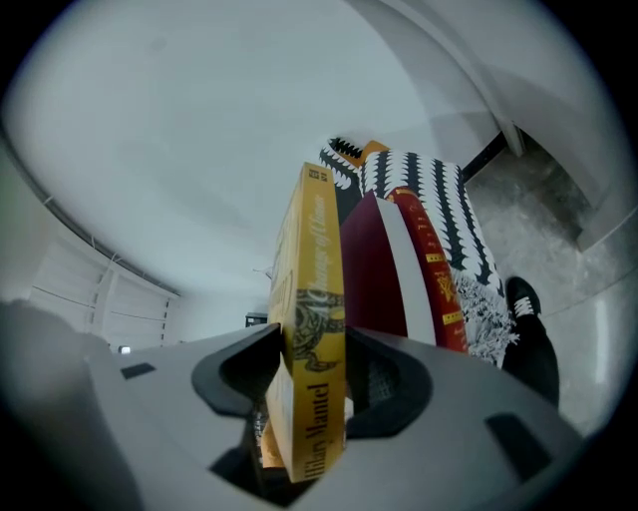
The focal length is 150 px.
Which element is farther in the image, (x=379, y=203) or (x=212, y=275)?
(x=212, y=275)

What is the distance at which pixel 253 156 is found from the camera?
0.427 metres

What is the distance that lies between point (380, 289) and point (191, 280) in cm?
238.6

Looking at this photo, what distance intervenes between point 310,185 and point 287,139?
0.404 meters

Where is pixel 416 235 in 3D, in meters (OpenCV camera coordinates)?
(0.106, -0.023, 0.135)

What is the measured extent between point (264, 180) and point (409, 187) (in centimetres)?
48.6

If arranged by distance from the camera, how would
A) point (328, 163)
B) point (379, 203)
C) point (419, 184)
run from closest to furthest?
point (379, 203) < point (419, 184) < point (328, 163)

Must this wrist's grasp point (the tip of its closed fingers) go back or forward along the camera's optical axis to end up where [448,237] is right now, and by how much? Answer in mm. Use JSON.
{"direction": "forward", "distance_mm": 69}

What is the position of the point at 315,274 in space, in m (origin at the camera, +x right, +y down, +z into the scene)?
(0.002, 0.011, 0.095)

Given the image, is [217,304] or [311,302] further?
[217,304]

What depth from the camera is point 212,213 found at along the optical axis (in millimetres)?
663

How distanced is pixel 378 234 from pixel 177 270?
82.27 inches

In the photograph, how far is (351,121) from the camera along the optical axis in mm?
332

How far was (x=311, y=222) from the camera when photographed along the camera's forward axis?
0.107 metres

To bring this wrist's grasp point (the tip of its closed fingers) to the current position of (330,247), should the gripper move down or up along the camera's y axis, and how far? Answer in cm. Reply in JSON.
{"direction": "up", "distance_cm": 6.0}

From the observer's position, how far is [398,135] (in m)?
0.352

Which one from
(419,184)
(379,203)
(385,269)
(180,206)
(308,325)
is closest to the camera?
(308,325)

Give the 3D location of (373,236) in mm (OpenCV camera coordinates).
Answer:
(60, -21, 141)

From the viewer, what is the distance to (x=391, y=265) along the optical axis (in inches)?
4.48

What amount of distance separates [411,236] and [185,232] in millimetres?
1125

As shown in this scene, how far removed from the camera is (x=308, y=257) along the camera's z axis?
0.320 ft

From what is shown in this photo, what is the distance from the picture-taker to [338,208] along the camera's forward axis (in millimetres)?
517

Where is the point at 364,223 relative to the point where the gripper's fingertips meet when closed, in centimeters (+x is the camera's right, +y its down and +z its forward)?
(6.5, -9.1, 5.2)

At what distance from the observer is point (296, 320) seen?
0.081m

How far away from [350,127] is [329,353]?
0.520m

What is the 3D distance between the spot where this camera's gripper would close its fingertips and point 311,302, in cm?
3.3

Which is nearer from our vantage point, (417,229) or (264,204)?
(417,229)
